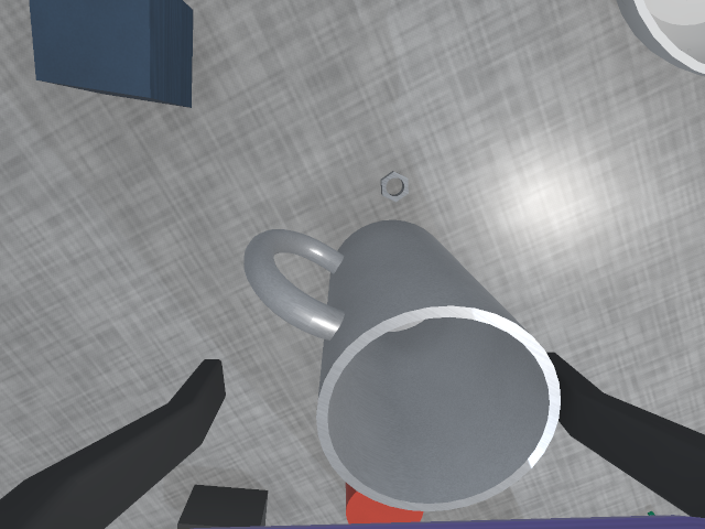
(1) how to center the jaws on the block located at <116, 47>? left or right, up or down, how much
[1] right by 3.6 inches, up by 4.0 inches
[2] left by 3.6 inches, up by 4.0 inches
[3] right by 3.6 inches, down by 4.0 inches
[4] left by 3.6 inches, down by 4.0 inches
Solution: 2
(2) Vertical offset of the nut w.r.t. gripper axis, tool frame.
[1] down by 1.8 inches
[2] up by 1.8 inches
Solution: 2
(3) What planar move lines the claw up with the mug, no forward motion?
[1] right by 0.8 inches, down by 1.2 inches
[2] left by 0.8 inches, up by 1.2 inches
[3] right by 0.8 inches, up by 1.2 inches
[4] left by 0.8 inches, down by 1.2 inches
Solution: 1
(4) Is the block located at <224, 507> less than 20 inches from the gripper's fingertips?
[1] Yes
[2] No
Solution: 1
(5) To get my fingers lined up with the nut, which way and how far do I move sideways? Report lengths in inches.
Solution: Right by 0.7 inches.
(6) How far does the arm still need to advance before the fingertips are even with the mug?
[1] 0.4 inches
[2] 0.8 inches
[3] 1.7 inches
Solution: 3
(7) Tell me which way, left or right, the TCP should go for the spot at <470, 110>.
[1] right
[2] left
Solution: 1
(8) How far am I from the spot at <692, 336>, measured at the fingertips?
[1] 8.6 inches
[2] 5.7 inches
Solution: 1
